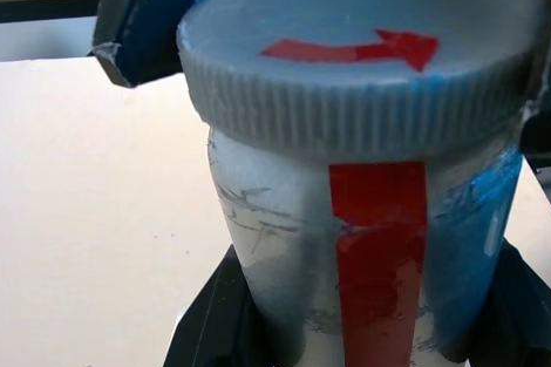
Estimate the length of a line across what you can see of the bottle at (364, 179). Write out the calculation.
Real span ≈ 4.8 cm
Opposite edges: (209, 156), (510, 202)
Span in the image = sqrt((510 - 209)^2 + (202 - 156)^2) = 304 px
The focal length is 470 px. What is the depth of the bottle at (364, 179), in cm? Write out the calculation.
Distance = focal length * real span / span in the image = 470 * 4.8 / 304 = 7.4 cm
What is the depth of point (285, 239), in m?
0.070
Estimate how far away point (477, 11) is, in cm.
6.2
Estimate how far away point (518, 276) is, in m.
0.092
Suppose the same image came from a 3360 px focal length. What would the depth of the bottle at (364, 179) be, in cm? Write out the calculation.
Distance = focal length * real span / span in the image = 3360 * 4.8 / 304 = 53.1 cm
